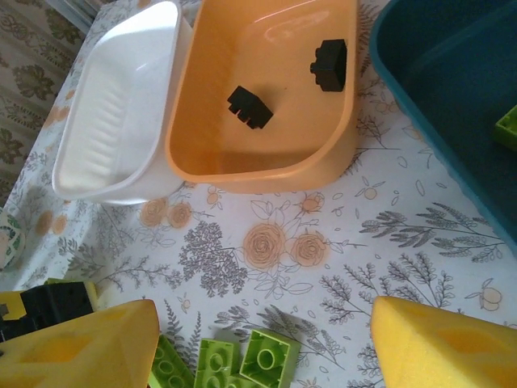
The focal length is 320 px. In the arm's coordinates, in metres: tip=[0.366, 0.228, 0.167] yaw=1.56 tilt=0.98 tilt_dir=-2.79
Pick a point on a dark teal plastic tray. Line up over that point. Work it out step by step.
Dark teal plastic tray: at (444, 54)
Spot straight below the gripper: (367, 329)
Gap right in the image ≈ 0.095 m
Gap up in the image ≈ 0.197 m
Image right, in the arm's axes = (cos(yaw), sin(yaw)) = (cos(1.56), sin(1.56)) = (0.011, 1.000)
Image up, in the arm's axes = (-sin(yaw), cos(yaw)) = (-1.000, 0.011)
Move = gap right × image right + gap up × image up = 0.095 × (0.011, 1.000) + 0.197 × (-1.000, 0.011) = (-0.196, 0.097) m
Target = tip + move = (0.366, 0.228) + (-0.196, 0.097) = (0.170, 0.325) m
Length of the move = √((-0.196)² + 0.097²) = 0.219 m
Already lined up (within 0.02 m)? 0.219 ≥ 0.02, so no
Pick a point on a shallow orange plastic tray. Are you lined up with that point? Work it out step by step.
Shallow orange plastic tray: at (254, 44)
Spot straight below the gripper: (367, 329)
Gap right in the image ≈ -0.075 m
Gap up in the image ≈ 0.300 m
Image right, in the arm's axes = (cos(yaw), sin(yaw)) = (cos(1.56), sin(1.56)) = (0.011, 1.000)
Image up, in the arm's axes = (-sin(yaw), cos(yaw)) = (-1.000, 0.011)
Move = gap right × image right + gap up × image up = -0.075 × (0.011, 1.000) + 0.300 × (-1.000, 0.011) = (-0.301, -0.072) m
Target = tip + move = (0.366, 0.228) + (-0.301, -0.072) = (0.065, 0.156) m
Length of the move = √((-0.301)² + (-0.072)²) = 0.309 m
Lined up (within 0.02 m)? 0.309 ≥ 0.02, so no
